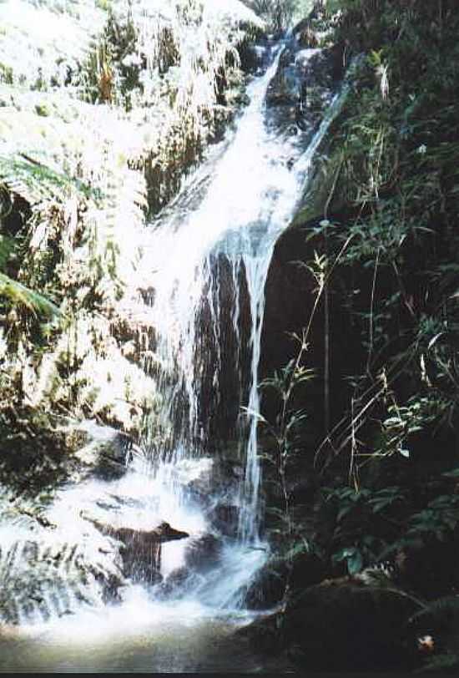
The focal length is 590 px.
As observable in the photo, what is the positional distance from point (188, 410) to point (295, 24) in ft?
27.7

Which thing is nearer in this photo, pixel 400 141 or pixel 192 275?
pixel 400 141

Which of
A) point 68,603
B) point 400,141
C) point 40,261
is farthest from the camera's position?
point 40,261

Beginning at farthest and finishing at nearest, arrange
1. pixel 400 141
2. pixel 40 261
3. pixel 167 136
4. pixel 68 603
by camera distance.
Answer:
pixel 167 136 > pixel 40 261 > pixel 400 141 > pixel 68 603

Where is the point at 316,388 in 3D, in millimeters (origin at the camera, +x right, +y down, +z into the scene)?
(906, 516, 6176)

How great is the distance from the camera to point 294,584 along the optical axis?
4.21m

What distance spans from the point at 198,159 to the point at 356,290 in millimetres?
4919

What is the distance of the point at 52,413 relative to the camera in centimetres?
617

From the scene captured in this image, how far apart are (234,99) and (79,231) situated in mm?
4517

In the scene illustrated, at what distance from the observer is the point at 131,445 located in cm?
629

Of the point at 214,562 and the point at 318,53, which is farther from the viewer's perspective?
the point at 318,53

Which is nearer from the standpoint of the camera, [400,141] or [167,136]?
[400,141]

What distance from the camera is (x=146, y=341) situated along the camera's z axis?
6.81 metres

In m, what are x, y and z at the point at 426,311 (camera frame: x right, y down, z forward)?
(1.68, -0.23, 5.09)

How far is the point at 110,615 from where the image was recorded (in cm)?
435

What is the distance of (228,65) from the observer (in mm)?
10383

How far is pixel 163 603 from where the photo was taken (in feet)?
15.2

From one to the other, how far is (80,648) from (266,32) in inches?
430

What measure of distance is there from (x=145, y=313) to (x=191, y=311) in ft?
1.78

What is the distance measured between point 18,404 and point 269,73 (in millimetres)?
7515

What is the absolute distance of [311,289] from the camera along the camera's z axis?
6109mm

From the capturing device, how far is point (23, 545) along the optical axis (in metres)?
4.79

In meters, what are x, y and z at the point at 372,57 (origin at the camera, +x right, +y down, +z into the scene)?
(1.69, -3.33, 7.03)
